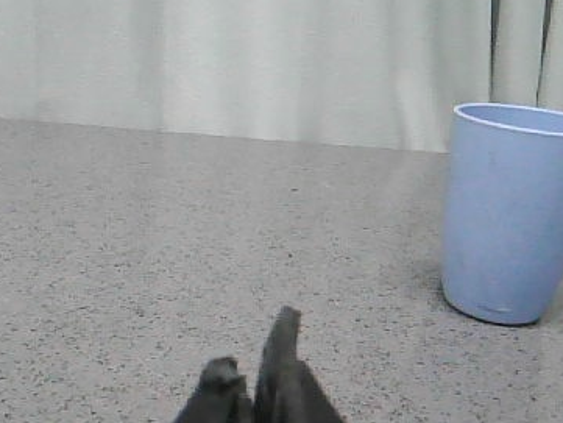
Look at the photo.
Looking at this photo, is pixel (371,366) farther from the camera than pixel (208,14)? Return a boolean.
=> false
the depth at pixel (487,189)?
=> 38.0 cm
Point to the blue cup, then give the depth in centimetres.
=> (523,209), 37.6 cm
